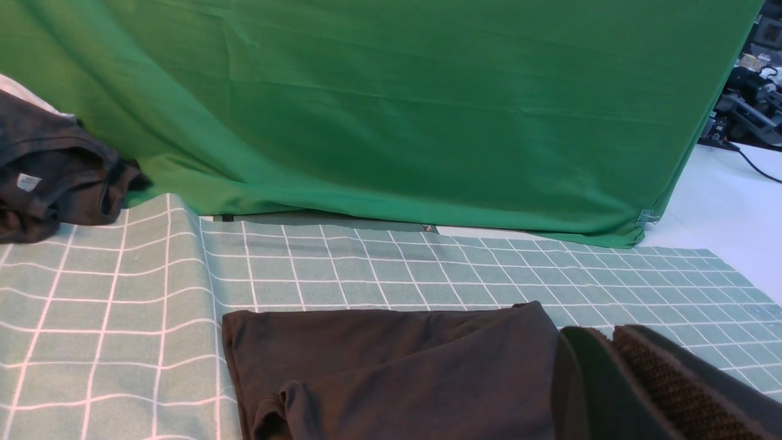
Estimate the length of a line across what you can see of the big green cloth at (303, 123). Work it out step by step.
Actual size ≈ 88.1 cm
Endpoints: (84, 123), (702, 123)
Size in pixels = 702 − 84 = 618 px
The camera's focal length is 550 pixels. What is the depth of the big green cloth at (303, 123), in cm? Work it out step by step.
Distance from the camera = focal length × actual size / size in pixels = 550 × 88.1 / 618 = 78.4 cm
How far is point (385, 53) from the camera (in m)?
0.682
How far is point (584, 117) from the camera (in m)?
0.811
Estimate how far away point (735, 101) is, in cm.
167.6
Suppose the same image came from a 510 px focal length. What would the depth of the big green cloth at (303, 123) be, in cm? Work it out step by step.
Distance from the camera = focal length × actual size / size in pixels = 510 × 88.1 / 618 = 72.7 cm
